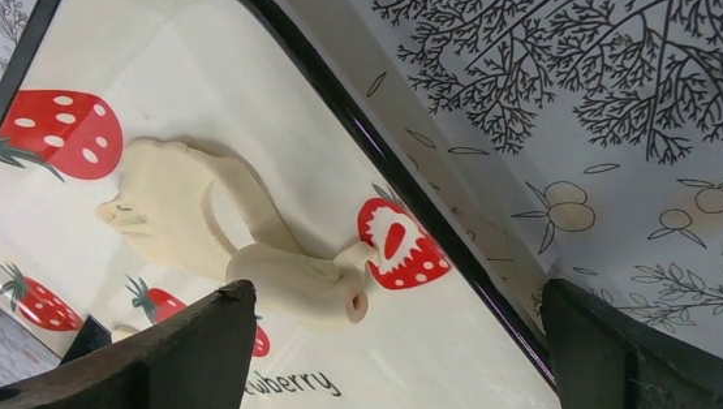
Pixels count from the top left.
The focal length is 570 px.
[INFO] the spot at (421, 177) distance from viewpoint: 14.3 cm
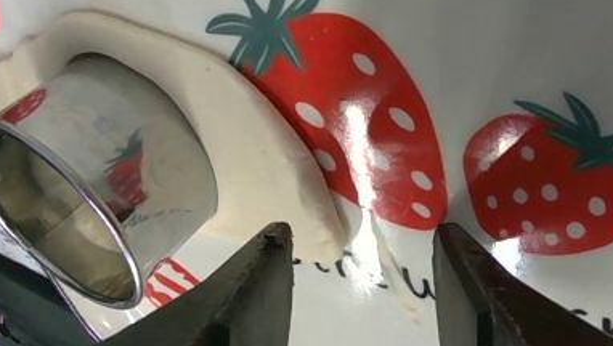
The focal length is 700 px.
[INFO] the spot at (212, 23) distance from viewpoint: 14.8 cm
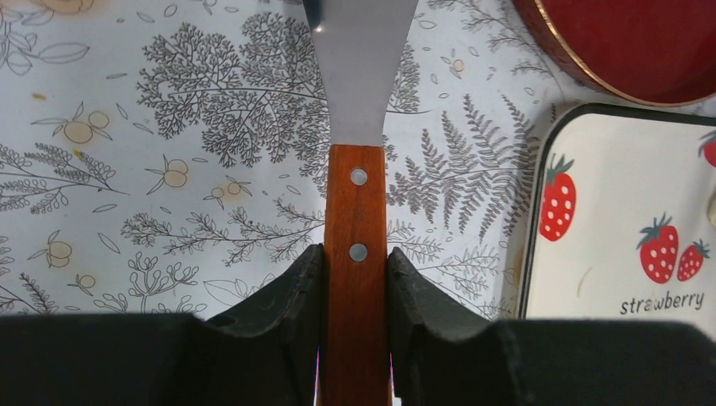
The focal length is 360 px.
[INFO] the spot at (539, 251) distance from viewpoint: 27.2 cm
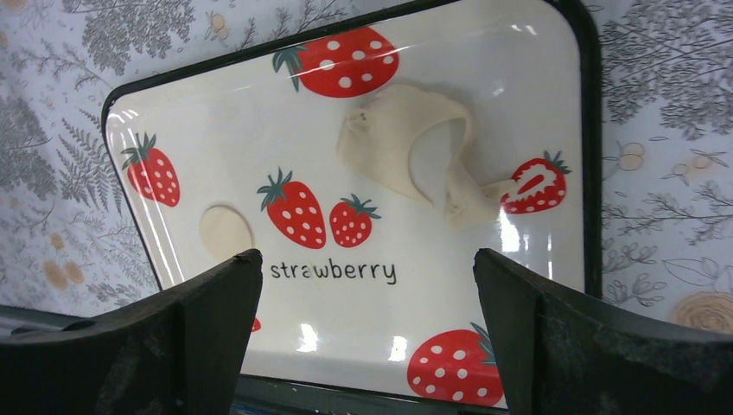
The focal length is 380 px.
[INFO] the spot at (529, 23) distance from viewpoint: 18.7 cm
